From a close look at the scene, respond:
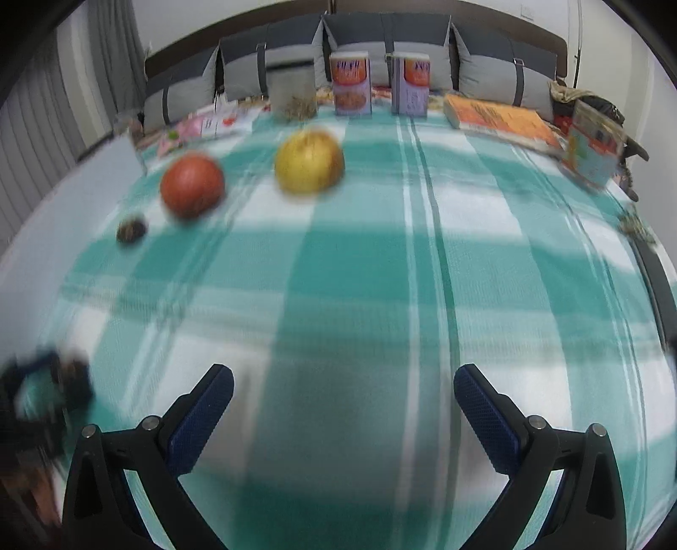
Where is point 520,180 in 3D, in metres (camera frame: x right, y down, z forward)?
(0.205, -0.127, 0.229)

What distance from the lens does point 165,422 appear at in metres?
0.061

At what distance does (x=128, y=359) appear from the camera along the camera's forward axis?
13.6 cm

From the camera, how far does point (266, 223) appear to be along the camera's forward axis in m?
0.205

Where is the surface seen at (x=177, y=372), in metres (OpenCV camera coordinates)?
(-0.100, 0.050, 0.131)

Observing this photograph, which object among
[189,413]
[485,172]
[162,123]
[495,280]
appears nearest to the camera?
[189,413]

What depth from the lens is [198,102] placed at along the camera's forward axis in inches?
36.95

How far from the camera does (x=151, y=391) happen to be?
123 mm

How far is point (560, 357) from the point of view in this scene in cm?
11.5

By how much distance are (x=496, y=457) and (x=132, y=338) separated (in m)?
0.226

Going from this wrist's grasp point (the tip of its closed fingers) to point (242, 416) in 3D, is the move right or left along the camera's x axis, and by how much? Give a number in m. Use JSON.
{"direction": "left", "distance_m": 0.052}

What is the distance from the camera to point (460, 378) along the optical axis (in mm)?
101

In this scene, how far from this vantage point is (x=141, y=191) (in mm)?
306

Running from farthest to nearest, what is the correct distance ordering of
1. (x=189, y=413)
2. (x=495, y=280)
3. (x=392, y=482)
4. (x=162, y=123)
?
(x=162, y=123)
(x=495, y=280)
(x=392, y=482)
(x=189, y=413)

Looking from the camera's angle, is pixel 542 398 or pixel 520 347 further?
pixel 520 347

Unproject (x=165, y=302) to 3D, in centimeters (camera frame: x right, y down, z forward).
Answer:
(-13.3, 0.9, 16.4)

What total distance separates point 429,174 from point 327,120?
0.768 ft

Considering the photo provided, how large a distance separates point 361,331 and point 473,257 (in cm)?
9.7

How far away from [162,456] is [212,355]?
9.3 cm

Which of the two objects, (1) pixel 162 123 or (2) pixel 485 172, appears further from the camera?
(1) pixel 162 123

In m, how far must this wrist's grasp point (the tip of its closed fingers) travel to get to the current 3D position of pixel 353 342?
0.013

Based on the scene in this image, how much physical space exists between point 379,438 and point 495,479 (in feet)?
0.212

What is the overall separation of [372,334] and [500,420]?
0.277 feet

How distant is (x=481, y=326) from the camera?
5.33 inches

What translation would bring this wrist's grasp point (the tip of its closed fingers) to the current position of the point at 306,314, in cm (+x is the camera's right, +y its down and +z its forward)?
(-2.2, -2.3, 2.2)

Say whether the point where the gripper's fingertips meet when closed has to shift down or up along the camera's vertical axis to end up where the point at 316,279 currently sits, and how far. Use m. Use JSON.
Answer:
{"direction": "up", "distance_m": 0.044}

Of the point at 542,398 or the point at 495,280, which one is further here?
the point at 495,280
